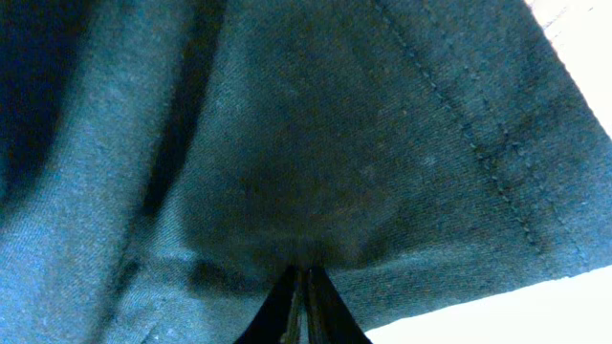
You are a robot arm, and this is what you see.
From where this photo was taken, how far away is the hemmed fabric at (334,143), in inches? 3.2 inches
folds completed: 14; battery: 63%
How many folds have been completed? 14 folds have been completed.
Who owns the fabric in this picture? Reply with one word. Unknown
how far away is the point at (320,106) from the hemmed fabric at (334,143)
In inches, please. 0.4 inches
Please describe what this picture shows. A close-up of dark blue-green fabric with stitched lines and folds lies on a white surface, with dark gripper tips at the bottom edge.
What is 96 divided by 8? 96 divided by 8 is 12.
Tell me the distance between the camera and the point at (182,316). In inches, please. 4.4 inches
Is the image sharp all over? No, it looks soft and somewhat blurry.
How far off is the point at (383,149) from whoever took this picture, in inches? 3.2 inches
